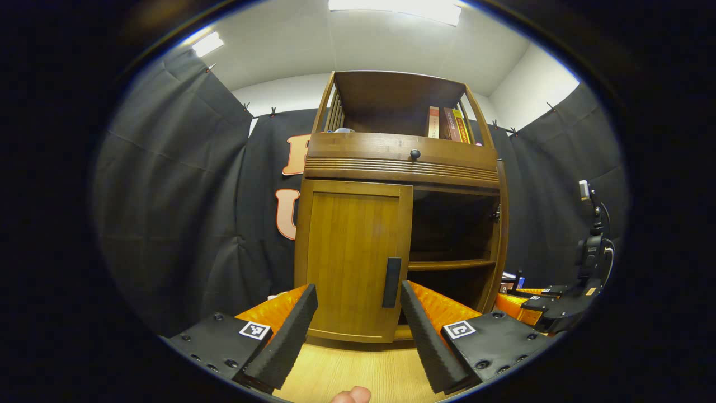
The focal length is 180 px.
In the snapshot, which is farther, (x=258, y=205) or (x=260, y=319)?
(x=258, y=205)

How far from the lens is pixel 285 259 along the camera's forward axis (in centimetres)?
97.3

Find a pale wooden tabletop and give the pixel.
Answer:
(358, 369)

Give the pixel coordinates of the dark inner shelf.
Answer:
[450, 263]

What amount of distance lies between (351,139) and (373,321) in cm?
57.4

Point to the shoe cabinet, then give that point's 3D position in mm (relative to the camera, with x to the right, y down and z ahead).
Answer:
(399, 167), at (108, -106, 434)

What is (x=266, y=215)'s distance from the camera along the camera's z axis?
1015 millimetres

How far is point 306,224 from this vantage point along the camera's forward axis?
42.7 centimetres

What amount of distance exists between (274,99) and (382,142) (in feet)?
5.803

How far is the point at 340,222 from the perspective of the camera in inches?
16.80

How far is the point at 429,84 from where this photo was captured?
1.888ft

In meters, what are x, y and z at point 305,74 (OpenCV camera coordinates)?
(-0.733, -2.090, 1.799)

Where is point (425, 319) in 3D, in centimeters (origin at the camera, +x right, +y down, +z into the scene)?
(4.3, 8.1, 8.4)

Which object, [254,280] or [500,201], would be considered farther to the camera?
[254,280]

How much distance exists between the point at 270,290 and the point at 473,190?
1284mm

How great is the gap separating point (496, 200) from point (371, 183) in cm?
37.5

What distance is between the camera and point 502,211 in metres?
0.368

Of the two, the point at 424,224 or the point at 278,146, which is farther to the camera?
the point at 278,146

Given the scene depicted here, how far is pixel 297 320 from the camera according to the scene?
0.092m

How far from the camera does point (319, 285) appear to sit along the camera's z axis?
0.410 meters
